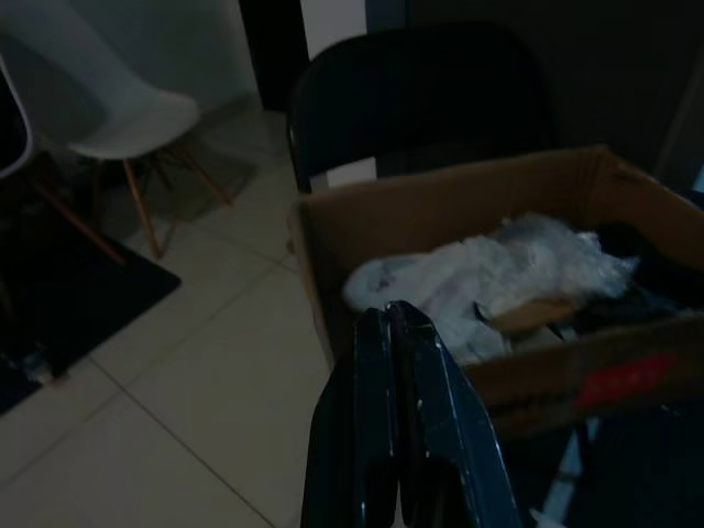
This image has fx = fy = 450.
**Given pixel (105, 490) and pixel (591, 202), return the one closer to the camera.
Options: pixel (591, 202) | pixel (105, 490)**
pixel (591, 202)

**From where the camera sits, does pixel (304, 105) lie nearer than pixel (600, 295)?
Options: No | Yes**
No

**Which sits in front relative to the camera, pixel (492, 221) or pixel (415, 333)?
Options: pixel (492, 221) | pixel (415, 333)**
pixel (415, 333)

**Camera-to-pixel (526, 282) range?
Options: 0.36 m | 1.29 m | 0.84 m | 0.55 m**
0.55 m

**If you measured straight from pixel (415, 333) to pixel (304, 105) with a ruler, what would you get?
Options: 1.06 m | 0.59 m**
0.59 m

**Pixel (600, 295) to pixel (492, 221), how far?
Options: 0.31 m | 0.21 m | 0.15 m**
0.21 m

